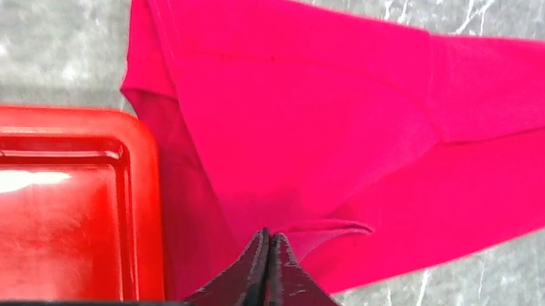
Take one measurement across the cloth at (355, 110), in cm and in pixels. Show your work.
Real span ≈ 21.9 cm
Opposite edges: (355, 17), (355, 284)
Span in the image = 284 - 17 = 267 px
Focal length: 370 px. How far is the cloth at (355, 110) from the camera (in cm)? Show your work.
Depth = focal length * real span / span in the image = 370 * 21.9 / 267 = 30.3 cm
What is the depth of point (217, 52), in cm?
25.3
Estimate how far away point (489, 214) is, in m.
0.369
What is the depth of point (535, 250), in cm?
40.9
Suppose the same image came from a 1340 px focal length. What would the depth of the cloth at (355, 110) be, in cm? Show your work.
Depth = focal length * real span / span in the image = 1340 * 21.9 / 267 = 109.9 cm
